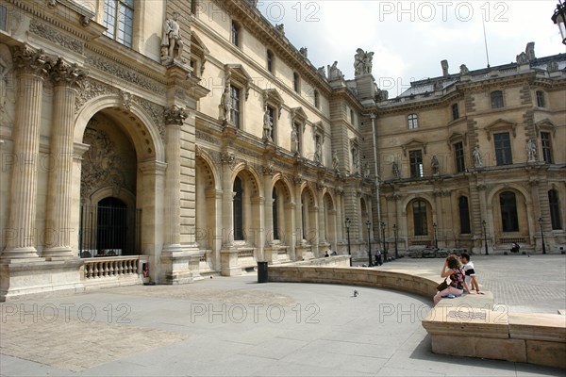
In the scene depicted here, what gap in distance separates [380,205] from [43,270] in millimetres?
40793

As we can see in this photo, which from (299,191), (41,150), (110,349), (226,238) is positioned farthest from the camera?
(299,191)

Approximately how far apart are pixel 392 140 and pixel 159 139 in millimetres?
37302

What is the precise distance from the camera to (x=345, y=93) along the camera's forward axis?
131 ft

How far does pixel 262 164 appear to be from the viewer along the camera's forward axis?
25.7m

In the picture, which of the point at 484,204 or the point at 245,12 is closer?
the point at 245,12

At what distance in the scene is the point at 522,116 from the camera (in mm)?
40781

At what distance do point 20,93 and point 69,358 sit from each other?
8823mm

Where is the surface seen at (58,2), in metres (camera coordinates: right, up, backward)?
(-6.70, 5.57, -12.06)

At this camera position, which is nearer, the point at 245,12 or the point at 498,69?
the point at 245,12

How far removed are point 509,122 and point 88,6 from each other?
40.3 m

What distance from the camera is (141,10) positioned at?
16.0m

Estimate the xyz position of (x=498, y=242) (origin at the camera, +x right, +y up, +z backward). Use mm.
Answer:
(21429, -5393, -40125)

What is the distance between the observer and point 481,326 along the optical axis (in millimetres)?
5363

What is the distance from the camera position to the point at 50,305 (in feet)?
31.5

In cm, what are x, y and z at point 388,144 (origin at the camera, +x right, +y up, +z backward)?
(1268, 529, -4866)

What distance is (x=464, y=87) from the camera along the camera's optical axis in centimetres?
4266

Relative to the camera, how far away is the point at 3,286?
33.2 feet

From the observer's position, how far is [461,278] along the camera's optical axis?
27.3 feet

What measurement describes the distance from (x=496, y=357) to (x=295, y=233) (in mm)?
24325

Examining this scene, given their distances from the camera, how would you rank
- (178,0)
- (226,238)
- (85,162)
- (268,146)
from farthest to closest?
(268,146)
(226,238)
(178,0)
(85,162)

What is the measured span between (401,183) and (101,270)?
38895 mm

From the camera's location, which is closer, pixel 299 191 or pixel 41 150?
pixel 41 150
